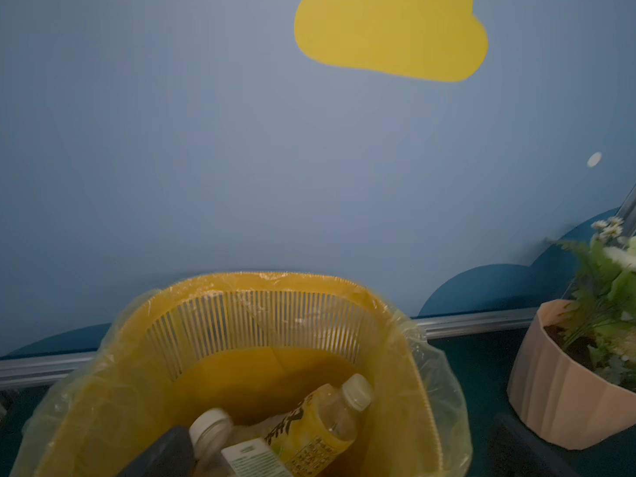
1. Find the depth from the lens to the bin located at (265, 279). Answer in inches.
I'd say 11.8 in.
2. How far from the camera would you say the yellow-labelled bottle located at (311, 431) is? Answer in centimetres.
Roughly 27.3 cm.
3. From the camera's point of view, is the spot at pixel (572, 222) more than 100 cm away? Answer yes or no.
no
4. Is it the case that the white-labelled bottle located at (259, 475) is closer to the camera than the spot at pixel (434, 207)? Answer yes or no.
yes
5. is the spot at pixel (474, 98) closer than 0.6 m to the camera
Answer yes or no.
yes
